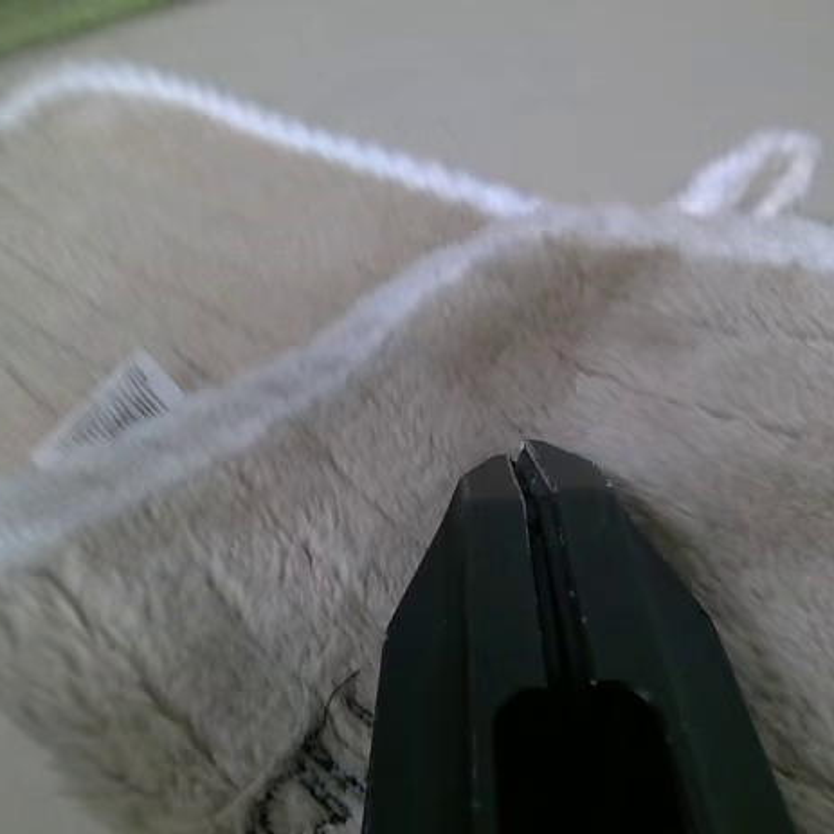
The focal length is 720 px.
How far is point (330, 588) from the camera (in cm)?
8.6
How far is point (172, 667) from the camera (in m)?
0.080
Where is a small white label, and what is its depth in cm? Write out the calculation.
Location: (108, 402)
Endpoints: (42, 466), (164, 371)
Size in pixels = √((164 - 42)² + (466 - 371)²) = 155 px
Actual size ≈ 2.4 cm
Depth = focal length · actual size / size in pixels = 720 · 2.4 / 155 = 11.1 cm
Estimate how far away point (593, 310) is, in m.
0.109
